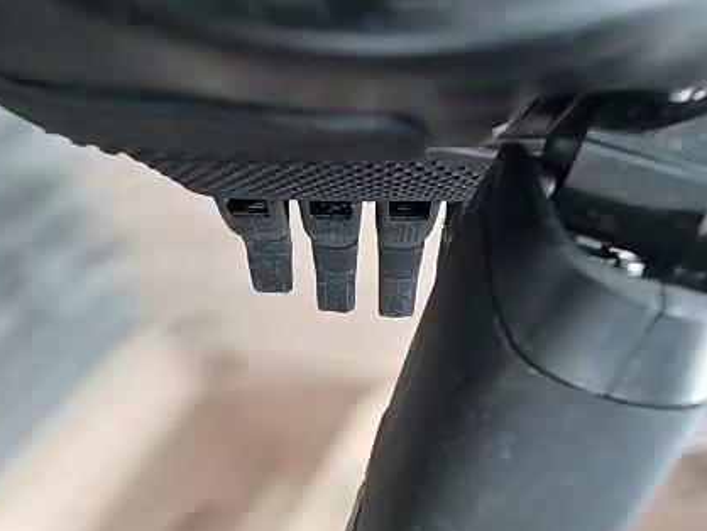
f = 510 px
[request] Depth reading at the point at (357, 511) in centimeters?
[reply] That's 8.2 centimetres.
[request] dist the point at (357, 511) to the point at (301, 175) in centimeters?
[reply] Best guess: 6.2 centimetres.
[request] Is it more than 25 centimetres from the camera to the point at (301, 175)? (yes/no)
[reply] No.
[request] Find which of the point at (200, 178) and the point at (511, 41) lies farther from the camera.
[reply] That would be the point at (200, 178).
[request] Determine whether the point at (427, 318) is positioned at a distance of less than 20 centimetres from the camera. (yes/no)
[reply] Yes.
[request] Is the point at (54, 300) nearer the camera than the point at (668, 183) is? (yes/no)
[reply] No.
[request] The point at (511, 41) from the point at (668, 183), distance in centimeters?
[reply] Estimated: 2.3 centimetres.
